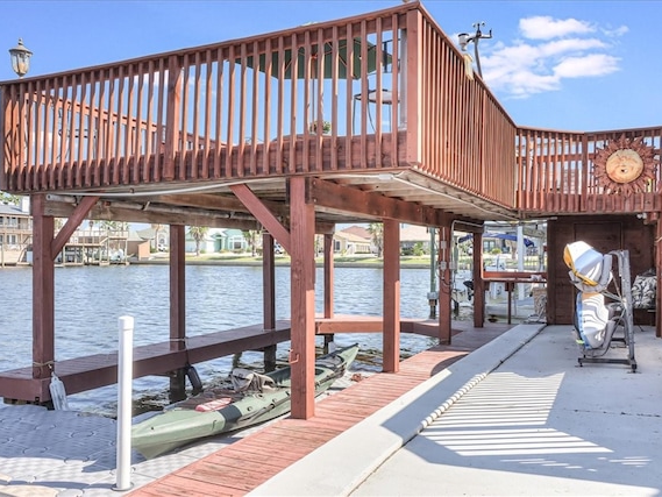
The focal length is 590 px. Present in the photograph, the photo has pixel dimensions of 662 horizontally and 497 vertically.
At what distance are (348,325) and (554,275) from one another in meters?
4.67

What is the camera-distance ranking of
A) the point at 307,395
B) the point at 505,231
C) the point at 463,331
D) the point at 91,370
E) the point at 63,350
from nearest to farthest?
the point at 307,395, the point at 91,370, the point at 463,331, the point at 63,350, the point at 505,231

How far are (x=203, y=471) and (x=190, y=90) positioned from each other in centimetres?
419

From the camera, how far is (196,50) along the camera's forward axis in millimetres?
6559

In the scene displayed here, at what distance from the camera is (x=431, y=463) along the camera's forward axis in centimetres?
455

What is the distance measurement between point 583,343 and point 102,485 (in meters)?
6.44

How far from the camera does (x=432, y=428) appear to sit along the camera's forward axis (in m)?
5.48

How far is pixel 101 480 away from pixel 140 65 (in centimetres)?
464

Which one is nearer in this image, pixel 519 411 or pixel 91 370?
pixel 519 411

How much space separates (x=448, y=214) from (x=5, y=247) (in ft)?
226

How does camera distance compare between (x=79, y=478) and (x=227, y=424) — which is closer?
(x=79, y=478)

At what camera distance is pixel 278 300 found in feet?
111

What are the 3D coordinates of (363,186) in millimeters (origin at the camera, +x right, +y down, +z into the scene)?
(384, -728, 6999)

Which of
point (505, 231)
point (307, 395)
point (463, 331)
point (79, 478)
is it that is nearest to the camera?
point (79, 478)

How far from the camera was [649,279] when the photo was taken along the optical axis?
466 inches

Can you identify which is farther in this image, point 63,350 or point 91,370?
point 63,350

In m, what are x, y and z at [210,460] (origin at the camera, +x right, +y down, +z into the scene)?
(-0.99, 1.73, 4.85)

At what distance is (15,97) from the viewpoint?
7.99 m

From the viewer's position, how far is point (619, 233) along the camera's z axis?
1265 centimetres

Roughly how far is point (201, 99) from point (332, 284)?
799 cm

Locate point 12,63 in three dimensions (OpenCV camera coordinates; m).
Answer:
(-4.28, -2.49, 7.99)

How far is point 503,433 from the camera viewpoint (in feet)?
17.2

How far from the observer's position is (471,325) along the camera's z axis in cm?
1328
